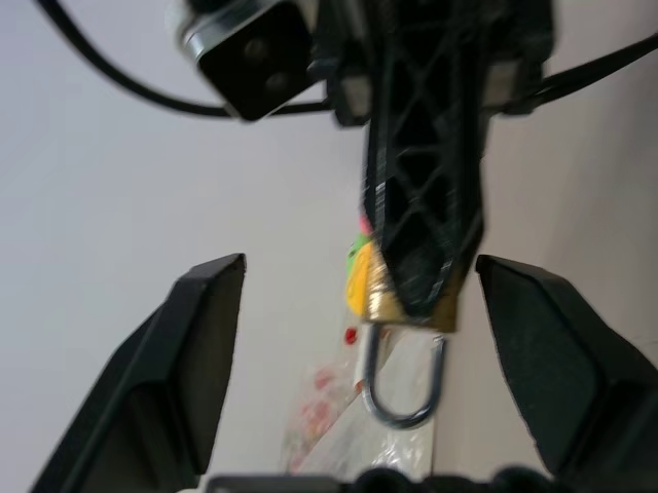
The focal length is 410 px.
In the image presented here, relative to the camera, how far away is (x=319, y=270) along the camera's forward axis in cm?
79.6

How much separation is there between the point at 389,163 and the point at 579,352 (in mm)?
51

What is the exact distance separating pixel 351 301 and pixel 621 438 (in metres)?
0.506

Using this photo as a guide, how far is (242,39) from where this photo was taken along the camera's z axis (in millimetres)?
125

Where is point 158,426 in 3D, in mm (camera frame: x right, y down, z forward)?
(-28, 29, 65)

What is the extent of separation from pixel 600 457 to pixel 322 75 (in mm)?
105

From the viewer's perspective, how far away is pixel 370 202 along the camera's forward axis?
0.299 ft

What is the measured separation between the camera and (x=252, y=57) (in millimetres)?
131

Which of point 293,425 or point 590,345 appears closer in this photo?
point 590,345

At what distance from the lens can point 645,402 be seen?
0.197ft

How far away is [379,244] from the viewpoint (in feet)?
0.294

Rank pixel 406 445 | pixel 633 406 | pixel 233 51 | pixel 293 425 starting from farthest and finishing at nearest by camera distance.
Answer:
pixel 293 425, pixel 406 445, pixel 233 51, pixel 633 406

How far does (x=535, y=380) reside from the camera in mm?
78

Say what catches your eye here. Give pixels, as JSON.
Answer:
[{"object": "silver U-shaped shackle", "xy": [403, 383]}]

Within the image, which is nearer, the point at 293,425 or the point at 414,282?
the point at 414,282

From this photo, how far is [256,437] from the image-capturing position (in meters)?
0.618

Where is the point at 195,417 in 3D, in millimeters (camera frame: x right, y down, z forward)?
(-23, 29, 69)

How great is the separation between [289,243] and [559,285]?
750 mm
